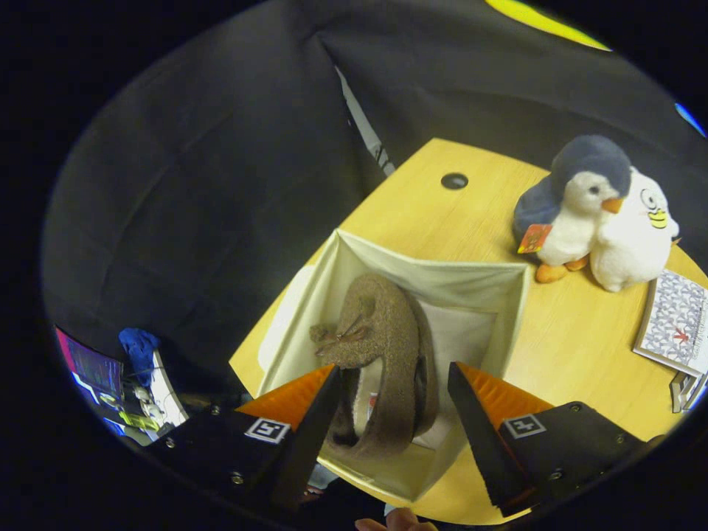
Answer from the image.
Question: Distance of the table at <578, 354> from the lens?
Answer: 204 millimetres

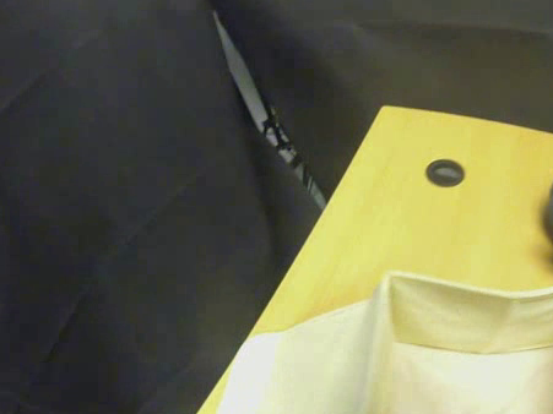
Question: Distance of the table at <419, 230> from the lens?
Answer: 486 millimetres

